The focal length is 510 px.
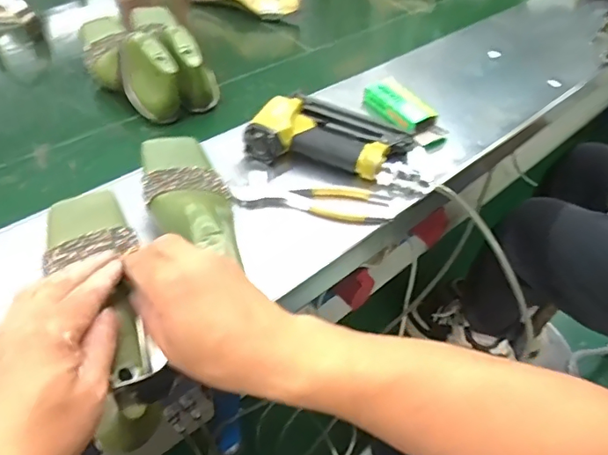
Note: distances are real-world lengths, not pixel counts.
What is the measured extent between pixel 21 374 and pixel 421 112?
0.589m

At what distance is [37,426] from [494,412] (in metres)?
0.256

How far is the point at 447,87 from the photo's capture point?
92.2 centimetres

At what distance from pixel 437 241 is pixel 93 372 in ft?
2.942

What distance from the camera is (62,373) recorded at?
285 mm

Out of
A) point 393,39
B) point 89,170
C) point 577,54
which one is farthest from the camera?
point 393,39

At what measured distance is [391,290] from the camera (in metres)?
1.105

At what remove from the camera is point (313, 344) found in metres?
0.328

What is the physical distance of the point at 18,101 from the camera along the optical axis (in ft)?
2.516

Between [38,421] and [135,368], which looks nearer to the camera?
[38,421]

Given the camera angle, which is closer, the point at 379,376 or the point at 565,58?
the point at 379,376

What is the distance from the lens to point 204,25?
41.68 inches

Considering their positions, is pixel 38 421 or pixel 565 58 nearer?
pixel 38 421

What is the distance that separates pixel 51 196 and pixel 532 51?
1.353m

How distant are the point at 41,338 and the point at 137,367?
8.3 centimetres

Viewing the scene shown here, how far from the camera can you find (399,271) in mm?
1005

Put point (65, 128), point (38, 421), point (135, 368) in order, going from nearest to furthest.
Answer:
point (38, 421)
point (135, 368)
point (65, 128)

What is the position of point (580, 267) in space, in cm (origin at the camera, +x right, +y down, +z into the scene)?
(47.3, 6.9, 85.2)

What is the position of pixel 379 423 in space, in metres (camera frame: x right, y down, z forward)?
(0.048, 0.124, 0.315)

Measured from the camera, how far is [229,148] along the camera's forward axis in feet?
2.220

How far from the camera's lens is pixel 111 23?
823mm

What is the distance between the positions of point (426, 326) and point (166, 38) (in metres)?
0.895

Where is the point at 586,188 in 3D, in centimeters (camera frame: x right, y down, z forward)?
(58.9, -8.1, 104.4)
